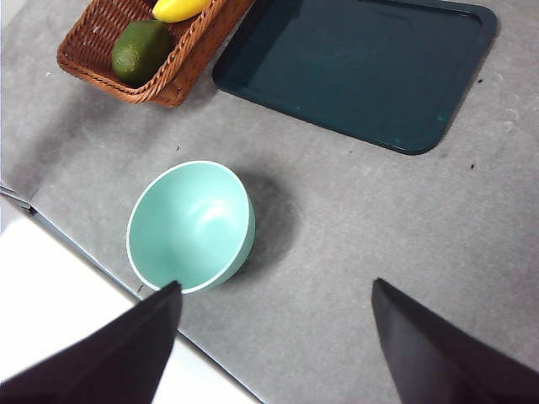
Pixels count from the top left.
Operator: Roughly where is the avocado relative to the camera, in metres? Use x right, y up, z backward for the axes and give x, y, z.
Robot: (-0.156, 0.174, -0.440)
